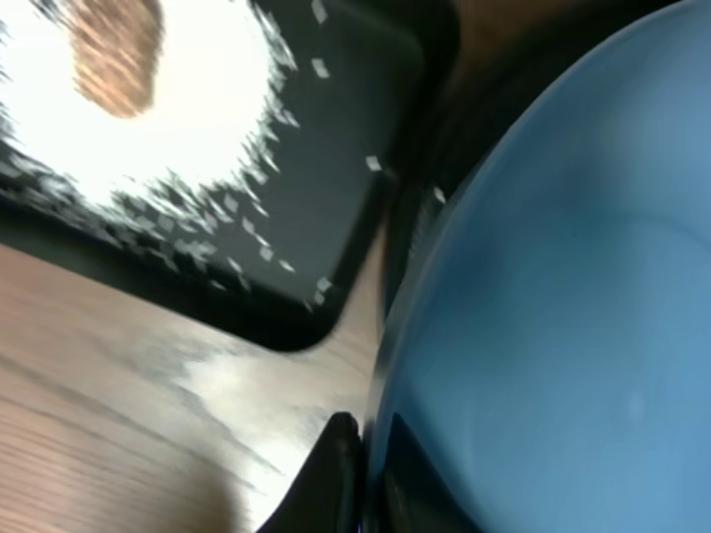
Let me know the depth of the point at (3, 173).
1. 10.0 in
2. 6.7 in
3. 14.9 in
1
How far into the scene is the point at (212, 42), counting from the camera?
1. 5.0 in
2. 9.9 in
2
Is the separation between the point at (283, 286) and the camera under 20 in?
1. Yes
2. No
1
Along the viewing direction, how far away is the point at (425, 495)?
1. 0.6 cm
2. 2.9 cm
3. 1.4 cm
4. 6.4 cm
4
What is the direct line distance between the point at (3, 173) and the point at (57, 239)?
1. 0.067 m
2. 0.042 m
2
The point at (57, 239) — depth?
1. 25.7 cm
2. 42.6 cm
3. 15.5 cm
1
